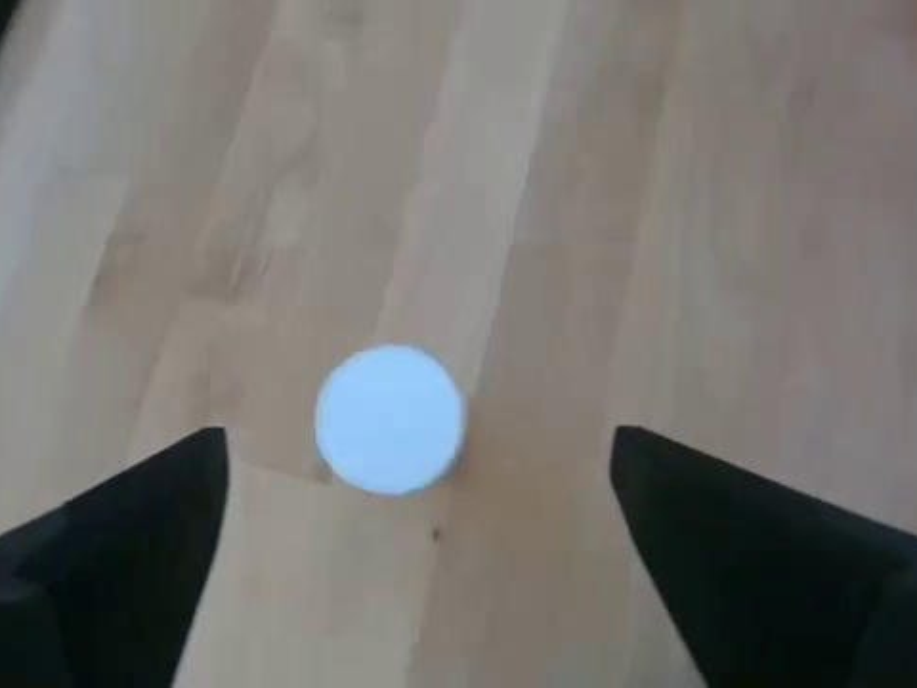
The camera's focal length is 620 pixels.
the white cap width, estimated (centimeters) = 4.4
